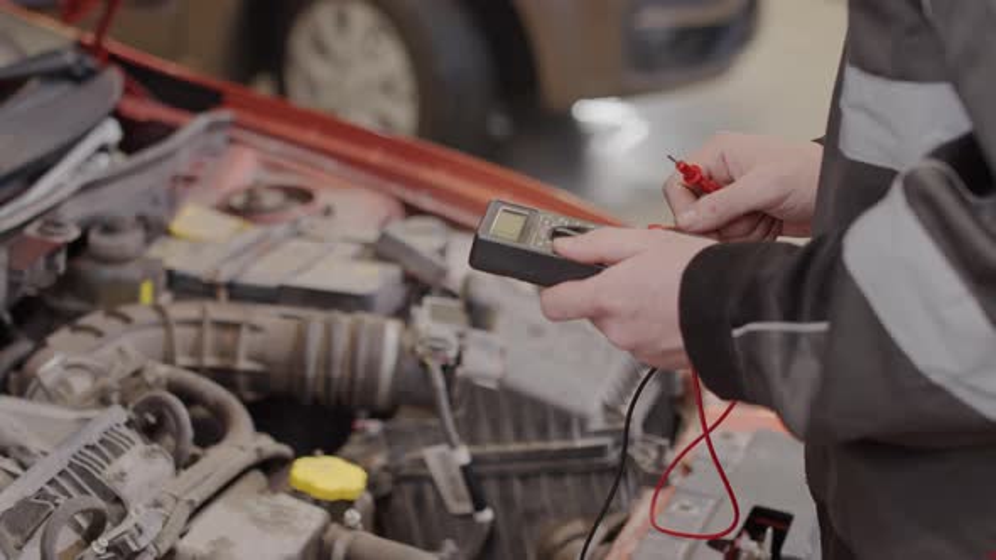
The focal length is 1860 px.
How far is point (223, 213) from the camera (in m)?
1.911
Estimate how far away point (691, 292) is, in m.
1.182
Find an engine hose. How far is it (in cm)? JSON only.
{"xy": [255, 350], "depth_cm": 165.9}
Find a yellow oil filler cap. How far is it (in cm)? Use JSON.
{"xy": [328, 478], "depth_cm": 146.4}
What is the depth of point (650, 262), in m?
1.221
